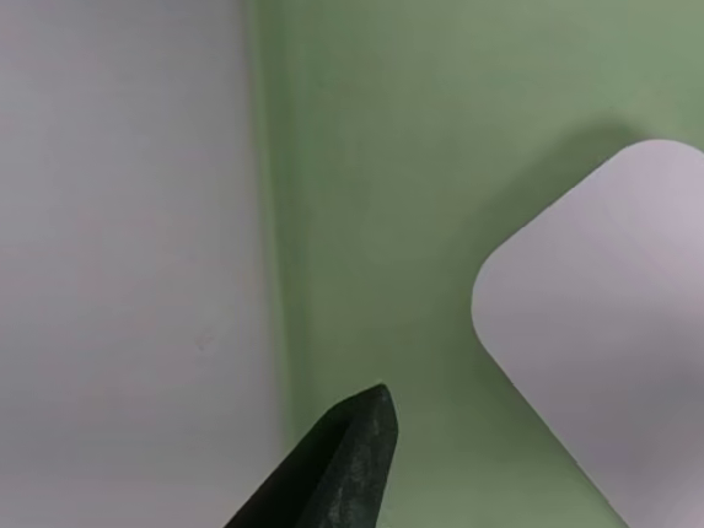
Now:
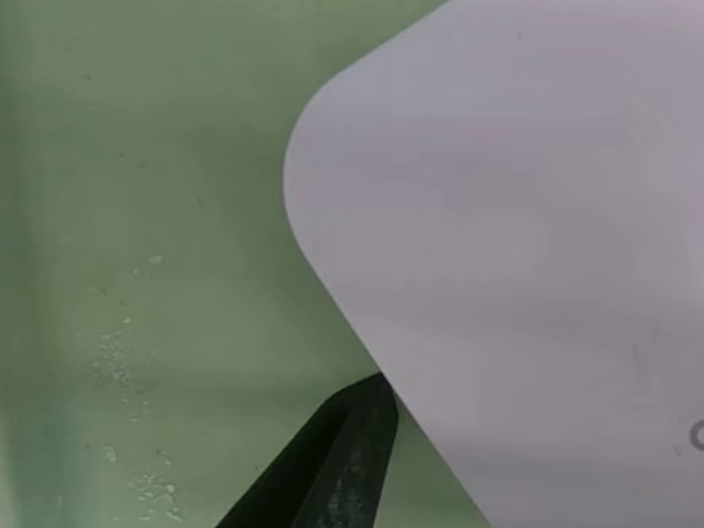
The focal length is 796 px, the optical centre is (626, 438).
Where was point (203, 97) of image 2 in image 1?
[406, 278]
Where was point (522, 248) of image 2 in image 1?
[605, 326]
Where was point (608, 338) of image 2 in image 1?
[659, 370]
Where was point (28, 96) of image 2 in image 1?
[311, 291]
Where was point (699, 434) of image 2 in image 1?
out of view
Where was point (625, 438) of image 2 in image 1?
[677, 430]
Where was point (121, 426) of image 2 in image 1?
hidden
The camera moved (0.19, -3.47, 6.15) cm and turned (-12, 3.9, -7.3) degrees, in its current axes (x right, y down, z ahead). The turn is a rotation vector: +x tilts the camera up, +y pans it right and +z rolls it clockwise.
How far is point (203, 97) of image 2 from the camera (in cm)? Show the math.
Match in image 1: (406, 278)
Lens distortion: small
Without the rotation = (406, 278) rotated by (12, -3.9, 7.3) degrees = (364, 55)
Disparity in x = 364 − 203 = 161 px
Pixels from centre = 364 − 626 = -262 px
Depth = (focal length × move right − pixels from centre × move ahead) / disparity = (796 × 0.19 − (-262) × 6.15) / 161 = (151.24 − (-1611.3)) / 161 = 1762.54 / 161 = 10.9 cm
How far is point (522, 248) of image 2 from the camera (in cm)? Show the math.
Match in image 1: (605, 326)
Lens distortion: small
Without the rotation = (605, 326) rotated by (12, -3.9, 7.3) degrees = (574, 142)
Disparity in y = 142 − 248 = -106 px
Pixels from centre = 142 − 438 = -296 px
Depth = (focal length × move down − pixels from centre × move ahead) / disparity = (796 × (-3.47) − (-296) × 6.15) / (-106) = (-2762.12 − (-1820.4)) / (-106) = -941.72 / (-106) = 8.9 cm
